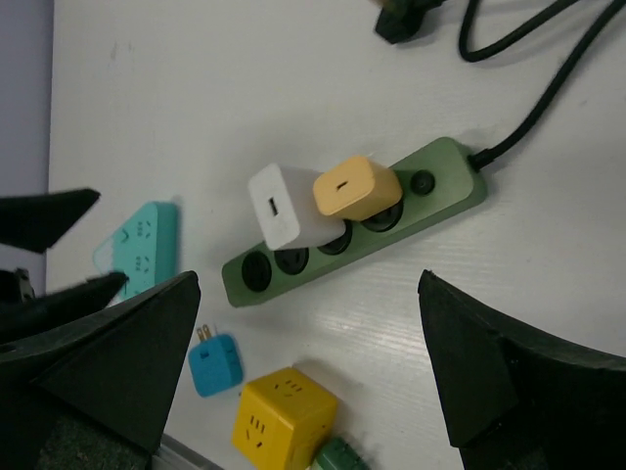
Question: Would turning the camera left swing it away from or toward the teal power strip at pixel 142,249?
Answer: toward

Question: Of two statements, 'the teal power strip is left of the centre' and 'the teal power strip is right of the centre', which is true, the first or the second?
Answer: the first

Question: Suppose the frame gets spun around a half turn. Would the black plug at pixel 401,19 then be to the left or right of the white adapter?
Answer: left

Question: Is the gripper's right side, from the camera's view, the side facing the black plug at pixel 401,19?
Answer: yes

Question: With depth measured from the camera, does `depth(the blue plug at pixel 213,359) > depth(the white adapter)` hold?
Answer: yes

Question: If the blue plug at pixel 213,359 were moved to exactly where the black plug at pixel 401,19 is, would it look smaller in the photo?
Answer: no

